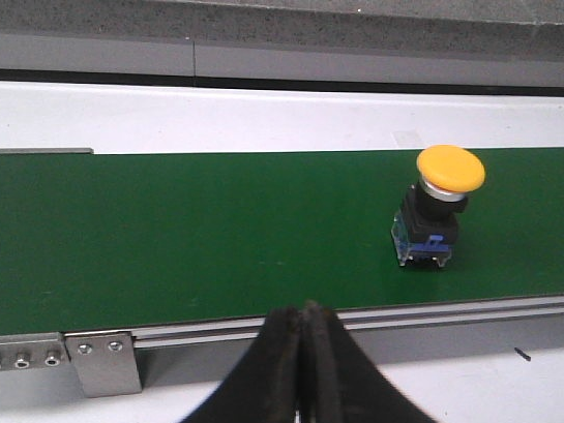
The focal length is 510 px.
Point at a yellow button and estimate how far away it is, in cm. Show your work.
Pixel: (447, 165)
Opposite edges: (417, 158), (485, 177)
Span in pixels = √((485 − 417)² + (177 − 158)²) = 71 px
Actual span ≈ 3.9 cm
Depth = focal length × actual span / span in pixels = 510 × 3.9 / 71 = 28.0 cm
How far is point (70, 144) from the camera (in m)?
0.48
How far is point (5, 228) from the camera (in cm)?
31.6
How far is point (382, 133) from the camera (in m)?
0.55
